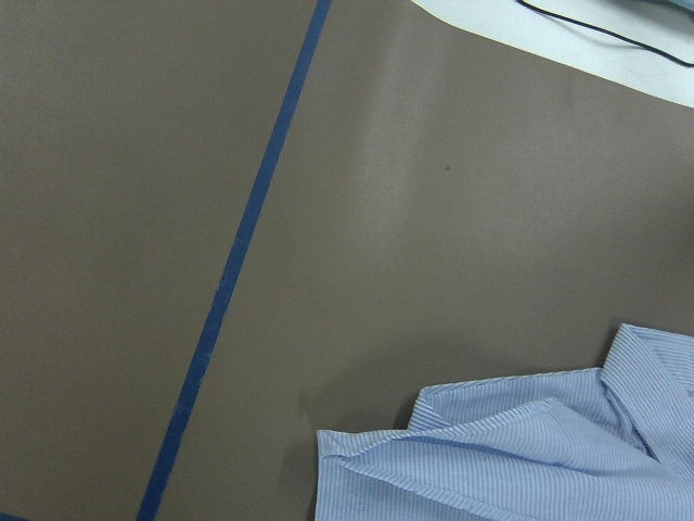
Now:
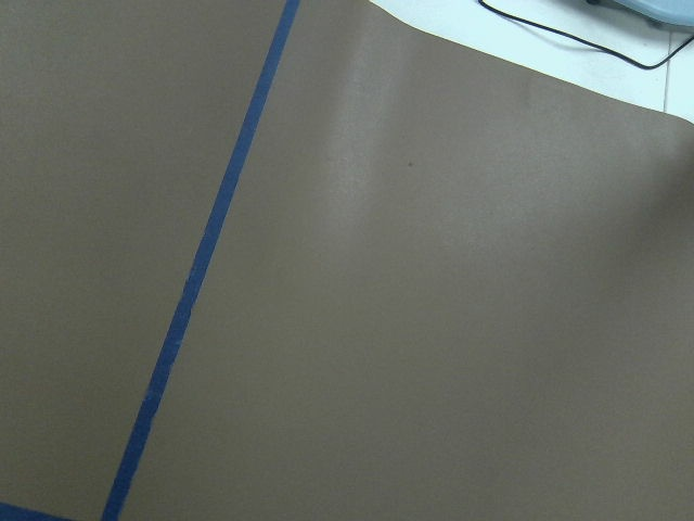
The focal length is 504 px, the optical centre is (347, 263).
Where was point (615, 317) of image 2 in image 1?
[664, 331]
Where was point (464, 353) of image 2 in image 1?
[505, 368]
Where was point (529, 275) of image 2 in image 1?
[573, 285]
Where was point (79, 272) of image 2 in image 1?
[107, 282]
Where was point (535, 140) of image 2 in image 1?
[578, 143]
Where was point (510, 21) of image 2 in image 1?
[547, 18]
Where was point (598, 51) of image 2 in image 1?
[638, 48]
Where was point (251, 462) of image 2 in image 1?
[283, 481]
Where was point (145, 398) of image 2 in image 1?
[175, 413]
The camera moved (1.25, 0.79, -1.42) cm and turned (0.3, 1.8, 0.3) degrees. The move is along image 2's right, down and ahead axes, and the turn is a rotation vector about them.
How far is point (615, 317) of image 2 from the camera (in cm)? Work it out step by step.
In image 1: (664, 331)
Lens distortion: small
Without the rotation = (664, 331) rotated by (-0.3, -1.8, -0.3) degrees = (643, 331)
Disparity in x = 643 - 615 = 28 px
Pixels from centre = 643 - 347 = 296 px
Depth = (focal length · move right - pixels from centre · move ahead) / disparity = (504 · 1.25 - 296 · (-1.42)) / 28 = (630 - (-420.32)) / 28 = 1050.32 / 28 = 37.5 cm
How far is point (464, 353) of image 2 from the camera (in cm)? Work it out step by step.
In image 1: (505, 368)
Lens distortion: small
Without the rotation = (505, 368) rotated by (-0.3, -1.8, -0.3) degrees = (488, 369)
Disparity in x = 488 - 464 = 24 px
Pixels from centre = 488 - 347 = 141 px
Depth = (focal length · move right - pixels from centre · move ahead) / disparity = (504 · 1.25 - 141 · (-1.42)) / 24 = (630 - (-200.22)) / 24 = 830.22 / 24 = 34.6 cm
